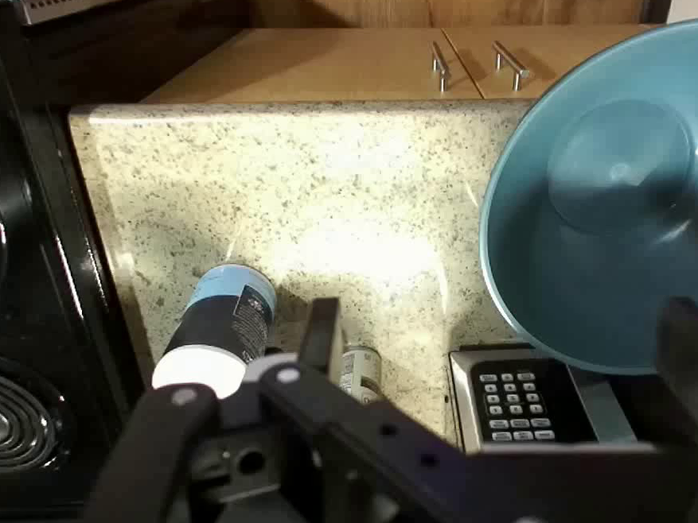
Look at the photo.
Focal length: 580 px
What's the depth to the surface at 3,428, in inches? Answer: 25.5
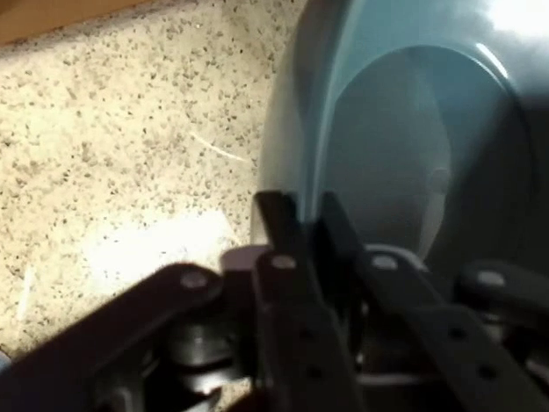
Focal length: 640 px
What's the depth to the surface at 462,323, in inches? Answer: 4.2
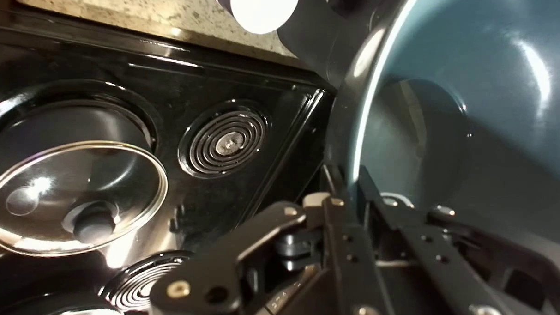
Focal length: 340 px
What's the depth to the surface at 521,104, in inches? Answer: 8.9
